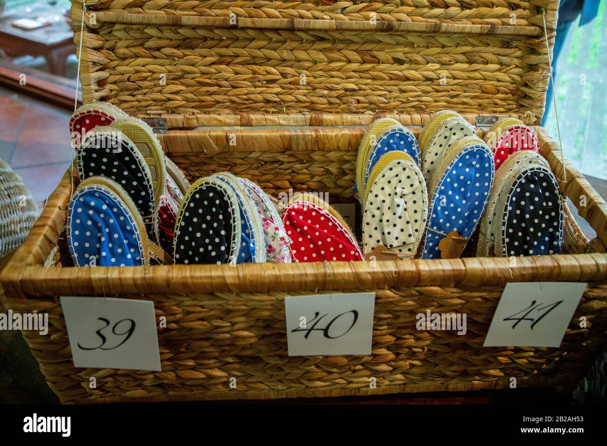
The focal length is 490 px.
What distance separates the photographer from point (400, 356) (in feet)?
2.30

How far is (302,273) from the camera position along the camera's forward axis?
595mm

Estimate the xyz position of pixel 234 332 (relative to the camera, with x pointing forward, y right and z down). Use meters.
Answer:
(0.64, -0.09, 0.14)

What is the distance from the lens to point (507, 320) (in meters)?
0.66

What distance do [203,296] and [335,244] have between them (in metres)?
0.29

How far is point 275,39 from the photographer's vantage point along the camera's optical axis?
1.00 m

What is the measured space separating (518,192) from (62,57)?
2060mm

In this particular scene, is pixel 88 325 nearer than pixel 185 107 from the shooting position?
Yes

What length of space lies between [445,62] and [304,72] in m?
0.30

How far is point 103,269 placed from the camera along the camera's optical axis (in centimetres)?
59

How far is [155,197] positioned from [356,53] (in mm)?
514

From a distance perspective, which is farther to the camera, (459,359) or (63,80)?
(63,80)

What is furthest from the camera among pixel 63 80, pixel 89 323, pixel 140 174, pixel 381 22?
pixel 63 80

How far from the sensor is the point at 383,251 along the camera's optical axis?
2.75 feet

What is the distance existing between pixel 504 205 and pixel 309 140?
40cm

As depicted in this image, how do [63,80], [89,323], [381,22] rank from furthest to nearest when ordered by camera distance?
1. [63,80]
2. [381,22]
3. [89,323]

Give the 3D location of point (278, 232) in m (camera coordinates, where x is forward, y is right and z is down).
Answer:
(0.78, -0.04, 0.02)

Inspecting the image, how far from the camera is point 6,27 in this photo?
2086 mm

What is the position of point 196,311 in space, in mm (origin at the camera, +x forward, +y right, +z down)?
(616, -135, 112)

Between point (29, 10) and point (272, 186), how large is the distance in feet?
5.63

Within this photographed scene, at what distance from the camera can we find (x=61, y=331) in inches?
24.5

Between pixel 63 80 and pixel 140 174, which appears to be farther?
pixel 63 80

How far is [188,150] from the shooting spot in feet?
3.33
